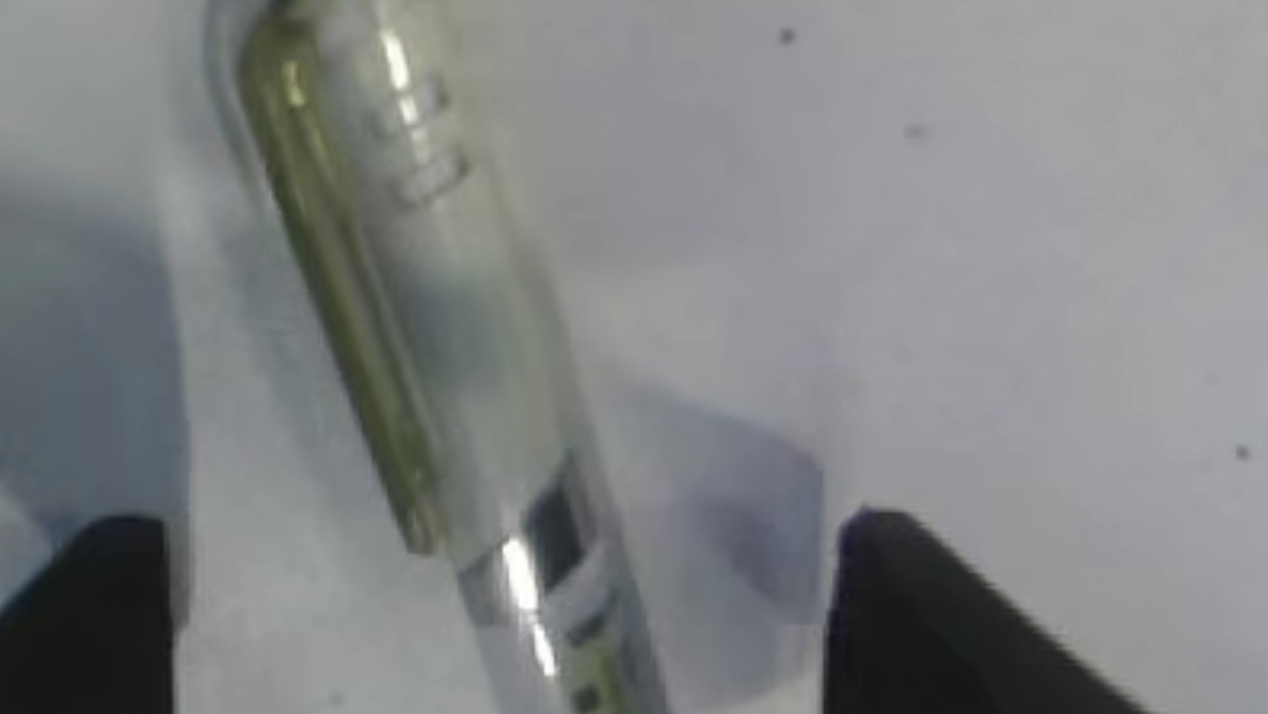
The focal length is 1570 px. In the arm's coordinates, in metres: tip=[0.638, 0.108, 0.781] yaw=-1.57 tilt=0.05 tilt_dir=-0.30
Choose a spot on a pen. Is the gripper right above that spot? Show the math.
Pen: pixel (453, 427)
Where the gripper would land: (499, 628)
Gap right in the image ~ -0.003 m
Gap up in the image ~ 0.019 m
Image right, in the arm's axes = (cos(yaw), sin(yaw)) = (cos(-1.57), sin(-1.57)) = (0.001, -1.000)
Image up, in the arm's axes = (-sin(yaw), cos(yaw)) = (1.000, 0.001)
Move = gap right * image right + gap up * image up = -0.003 * (0.001, -1.000) + 0.019 * (1.000, 0.001) = (0.019, 0.003) m
Target = tip + move = (0.638, 0.108) + (0.019, 0.003) = (0.657, 0.111) m
Length of the move = sqrt(0.019**2 + 0.003**2) = 0.019 m
Lined up (within 0.02 m)? 0.019 < 0.02, so yes
